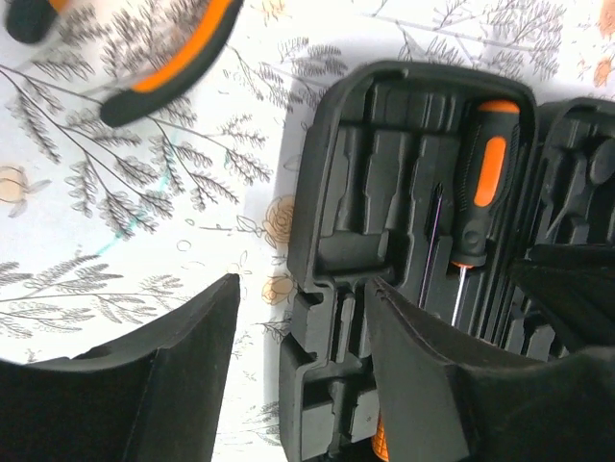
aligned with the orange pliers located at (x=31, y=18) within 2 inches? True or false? false
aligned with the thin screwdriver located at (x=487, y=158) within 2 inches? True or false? false
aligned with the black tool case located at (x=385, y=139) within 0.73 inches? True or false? false
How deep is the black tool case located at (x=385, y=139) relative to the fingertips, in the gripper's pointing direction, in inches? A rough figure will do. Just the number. 3
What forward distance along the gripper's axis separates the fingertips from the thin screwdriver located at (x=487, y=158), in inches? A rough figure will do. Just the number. 3
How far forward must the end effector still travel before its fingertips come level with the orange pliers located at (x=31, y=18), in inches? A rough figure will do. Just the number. 2
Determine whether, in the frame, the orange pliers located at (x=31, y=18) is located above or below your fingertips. above
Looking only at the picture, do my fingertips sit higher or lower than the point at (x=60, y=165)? lower
